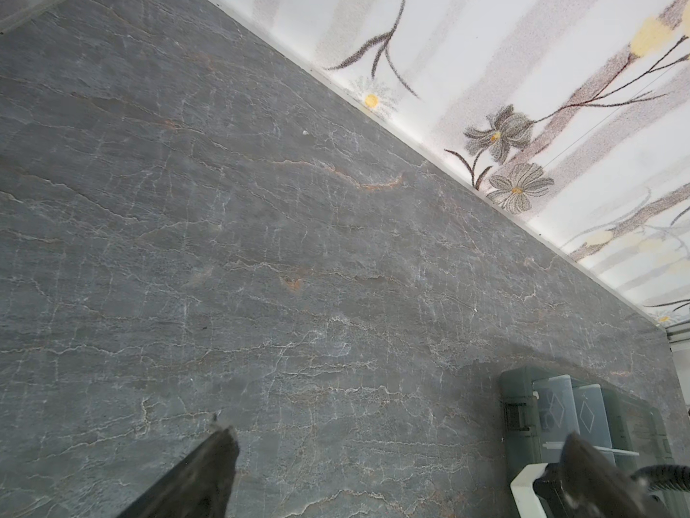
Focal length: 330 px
- sensor-to-surface at <296, 199> distance: 356 mm.
- the surface at <433, 401> compared to the surface at <610, 342>, nearer: The surface at <433, 401>.
- nearer the camera, the surface at <318, 275> or the surface at <689, 269>: The surface at <318, 275>.
- viewer distance to the surface at <681, 406>: 547 mm.
